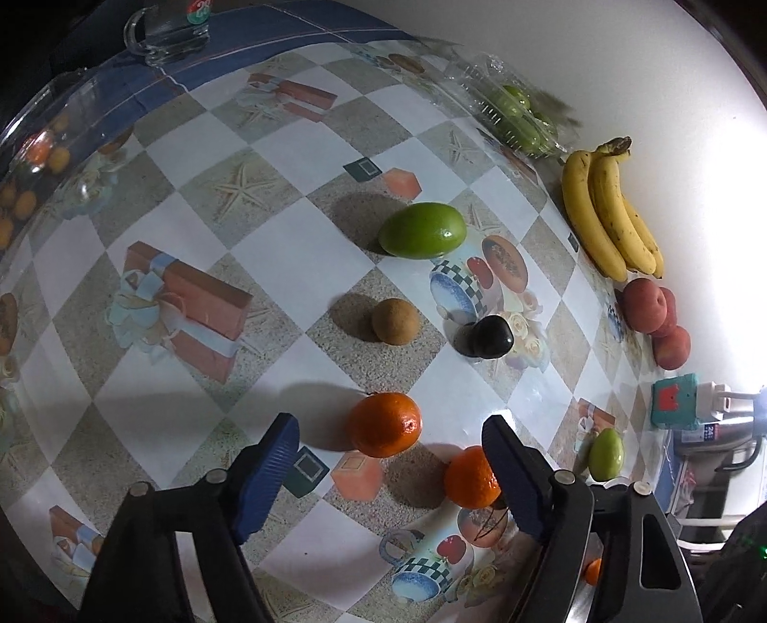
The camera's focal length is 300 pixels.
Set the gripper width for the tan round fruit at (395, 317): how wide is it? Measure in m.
0.026 m
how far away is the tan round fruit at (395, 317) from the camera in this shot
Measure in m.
0.156 m
